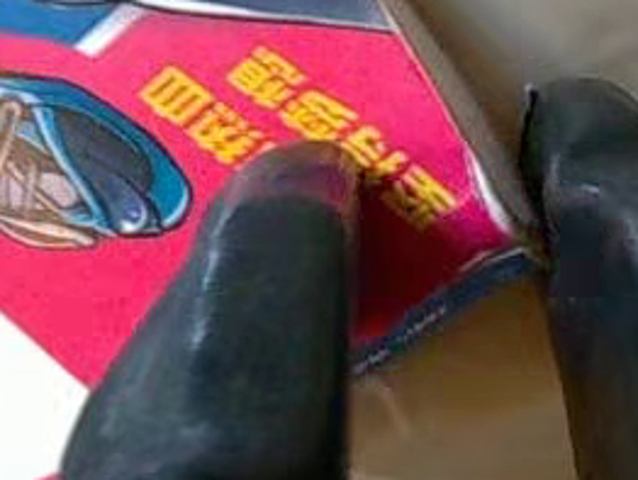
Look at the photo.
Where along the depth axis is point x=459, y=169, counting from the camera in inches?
4.0 inches
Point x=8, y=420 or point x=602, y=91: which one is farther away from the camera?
point x=8, y=420
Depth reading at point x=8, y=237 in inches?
4.8 inches
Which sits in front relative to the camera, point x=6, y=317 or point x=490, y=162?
point x=490, y=162
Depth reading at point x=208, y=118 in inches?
4.3 inches
